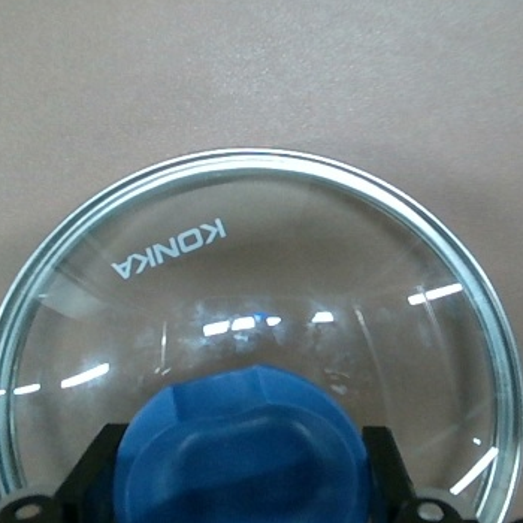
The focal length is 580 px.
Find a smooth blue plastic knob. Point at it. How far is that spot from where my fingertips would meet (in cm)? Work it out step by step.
Where the fingertips would meet: pixel (246, 451), depth ≈ 16.4 cm
Smooth blue plastic knob: pixel (242, 471), depth ≈ 13.5 cm
Ahead = object depth - fingertip depth = 13.5 - 16.4 = -2.9 cm
Right of the fingertips ≈ 0.1 cm
Down from the fingertips ≈ -0.6 cm
Distance = √(ahead² + right² + down²) = √((-2.9)² + 0.1² + (-0.6)²) = 3.0 cm
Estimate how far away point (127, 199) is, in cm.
18.7
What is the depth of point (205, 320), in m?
0.20
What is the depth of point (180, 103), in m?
0.20
